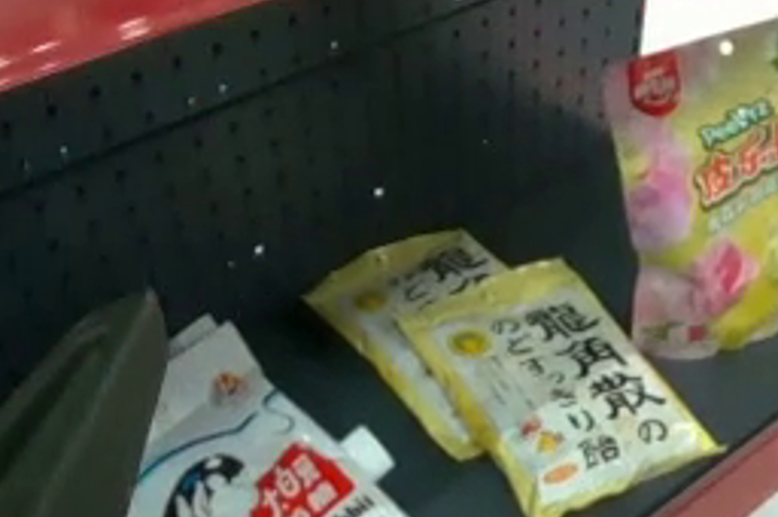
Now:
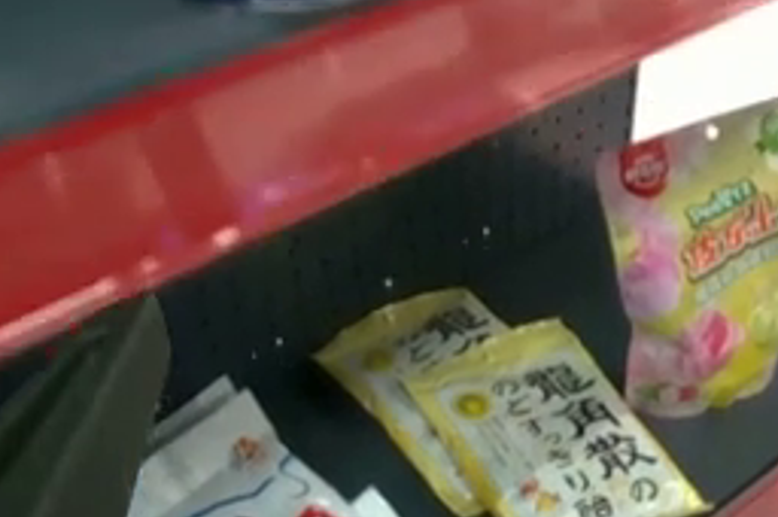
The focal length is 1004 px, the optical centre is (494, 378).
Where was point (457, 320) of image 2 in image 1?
[453, 260]
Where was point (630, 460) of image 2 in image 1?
[637, 400]
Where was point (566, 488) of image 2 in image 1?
[570, 427]
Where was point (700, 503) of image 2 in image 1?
[713, 445]
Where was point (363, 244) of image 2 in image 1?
[354, 177]
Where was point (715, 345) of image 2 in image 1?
[728, 279]
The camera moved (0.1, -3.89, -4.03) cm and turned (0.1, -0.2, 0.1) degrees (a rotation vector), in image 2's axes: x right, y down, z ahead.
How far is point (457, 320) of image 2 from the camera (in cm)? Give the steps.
Same point in image 1: (453, 260)
Lens distortion: small
With the camera's turn undone = (453, 260) rotated by (-0.1, 0.2, -0.1) degrees = (456, 262)
Parallax in y = 262 - 320 = -58 px
Pixels from centre = 262 - 378 = -116 px
Depth = (focal length * move down - pixels from centre * move ahead) / parallax = (1004 * (-3.89) - (-116) * (-4.03)) / (-58) = (-3905.56 - 467.48) / (-58) = -4373.04 / (-58) = 75.4 cm
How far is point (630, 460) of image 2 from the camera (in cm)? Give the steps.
Same point in image 1: (637, 400)
Lens distortion: small
With the camera's turn undone = (637, 400) rotated by (-0.1, 0.2, -0.1) degrees = (641, 402)
Parallax in y = 402 - 460 = -58 px
Pixels from centre = 402 - 378 = 24 px
Depth = (focal length * move down - pixels from centre * move ahead) / parallax = (1004 * (-3.89) - 24 * (-4.03)) / (-58) = (-3905.56 - (-96.72)) / (-58) = -3808.84 / (-58) = 65.7 cm
